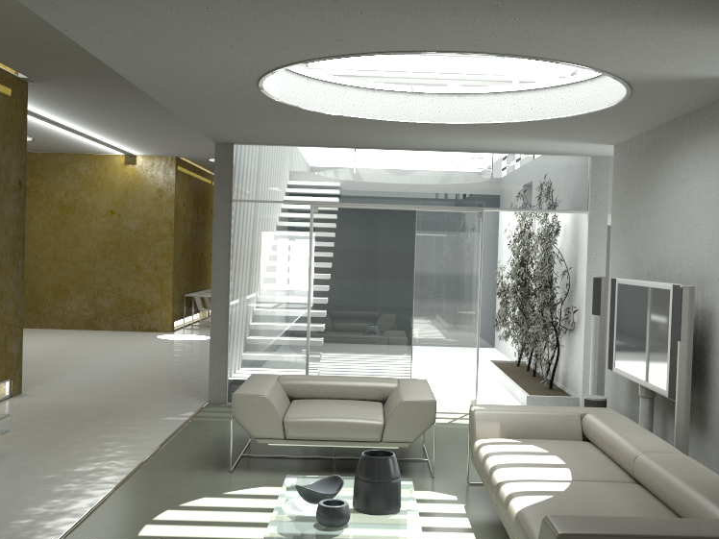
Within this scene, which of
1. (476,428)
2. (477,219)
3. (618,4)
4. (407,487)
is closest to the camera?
(618,4)

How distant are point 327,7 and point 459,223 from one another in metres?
5.18

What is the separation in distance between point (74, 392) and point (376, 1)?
6911 mm

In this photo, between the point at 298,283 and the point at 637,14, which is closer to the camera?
the point at 637,14

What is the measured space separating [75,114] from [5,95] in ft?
9.04

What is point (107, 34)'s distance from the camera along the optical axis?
4449 mm

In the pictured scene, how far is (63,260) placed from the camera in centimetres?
1606

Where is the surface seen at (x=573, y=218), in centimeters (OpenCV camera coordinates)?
(240, -57, 949)

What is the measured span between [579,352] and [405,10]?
601 centimetres

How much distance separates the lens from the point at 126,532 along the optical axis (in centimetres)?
481

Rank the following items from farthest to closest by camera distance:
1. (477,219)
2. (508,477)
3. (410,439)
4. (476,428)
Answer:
(477,219) → (410,439) → (476,428) → (508,477)

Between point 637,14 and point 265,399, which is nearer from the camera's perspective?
point 637,14

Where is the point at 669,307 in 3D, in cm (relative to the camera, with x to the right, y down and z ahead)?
(211, 26, 574)

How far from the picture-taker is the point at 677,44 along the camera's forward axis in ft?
13.9

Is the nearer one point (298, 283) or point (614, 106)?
point (614, 106)

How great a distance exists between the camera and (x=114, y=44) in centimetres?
468

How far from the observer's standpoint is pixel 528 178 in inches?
347

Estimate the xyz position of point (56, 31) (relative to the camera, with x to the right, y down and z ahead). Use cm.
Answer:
(-241, -190, 687)

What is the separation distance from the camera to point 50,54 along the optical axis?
25.3ft

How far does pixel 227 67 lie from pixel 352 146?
3685 millimetres

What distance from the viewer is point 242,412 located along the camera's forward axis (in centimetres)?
613

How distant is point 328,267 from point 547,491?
4.83 m

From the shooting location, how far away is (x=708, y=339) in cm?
561
